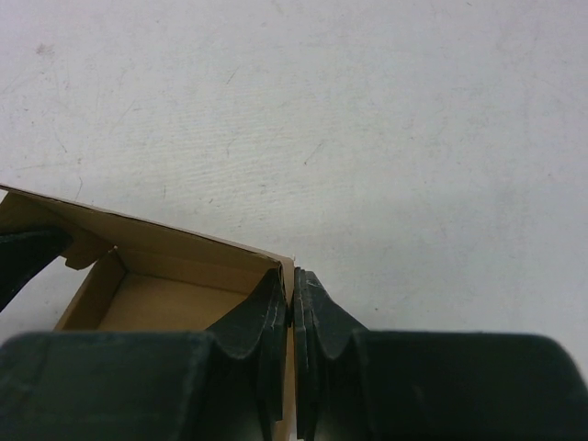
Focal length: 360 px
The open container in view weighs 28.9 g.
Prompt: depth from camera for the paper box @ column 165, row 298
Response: 222 millimeters

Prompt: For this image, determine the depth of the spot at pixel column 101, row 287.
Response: 220 millimeters

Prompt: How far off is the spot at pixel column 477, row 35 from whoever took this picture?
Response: 278 millimeters

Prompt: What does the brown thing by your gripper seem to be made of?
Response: It seems to be made of cardboard.

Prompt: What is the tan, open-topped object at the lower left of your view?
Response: It is an open box.

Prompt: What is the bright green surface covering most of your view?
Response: It's not green; it's whitish grey.

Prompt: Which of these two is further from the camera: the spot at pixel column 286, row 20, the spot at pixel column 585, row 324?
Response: the spot at pixel column 286, row 20

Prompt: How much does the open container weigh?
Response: 28.9 g

